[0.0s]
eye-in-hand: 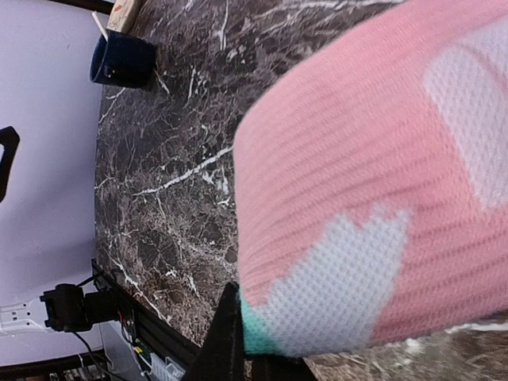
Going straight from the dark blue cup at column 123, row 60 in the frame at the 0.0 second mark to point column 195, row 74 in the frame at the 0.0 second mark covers 138 mm.
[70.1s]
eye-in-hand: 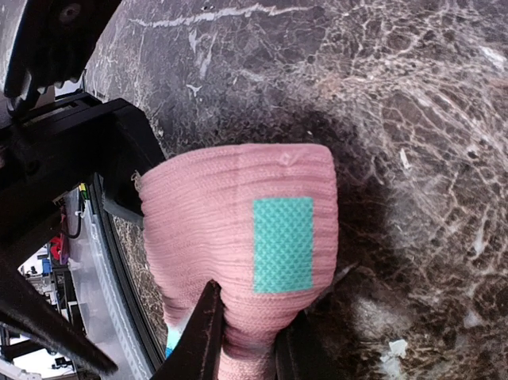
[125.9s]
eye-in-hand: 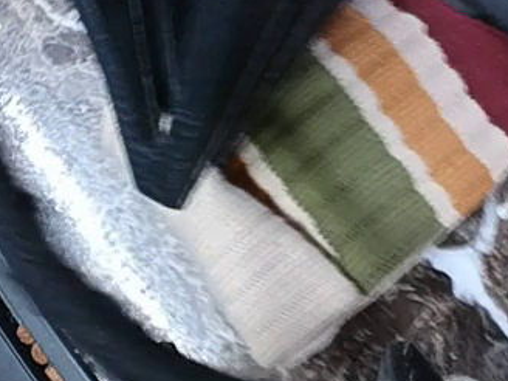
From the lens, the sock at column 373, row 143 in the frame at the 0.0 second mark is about 59 mm away.
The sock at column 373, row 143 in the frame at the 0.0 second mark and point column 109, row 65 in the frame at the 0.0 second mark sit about 388 mm from each other.
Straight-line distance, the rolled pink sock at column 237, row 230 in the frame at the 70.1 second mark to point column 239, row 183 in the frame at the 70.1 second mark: 12 mm.
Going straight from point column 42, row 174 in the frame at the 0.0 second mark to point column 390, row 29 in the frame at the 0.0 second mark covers 726 mm.
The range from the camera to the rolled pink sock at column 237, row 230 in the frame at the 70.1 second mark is 64 mm.
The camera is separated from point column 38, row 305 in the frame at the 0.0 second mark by 346 mm.
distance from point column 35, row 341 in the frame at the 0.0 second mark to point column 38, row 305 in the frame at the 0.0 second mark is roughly 307 mm
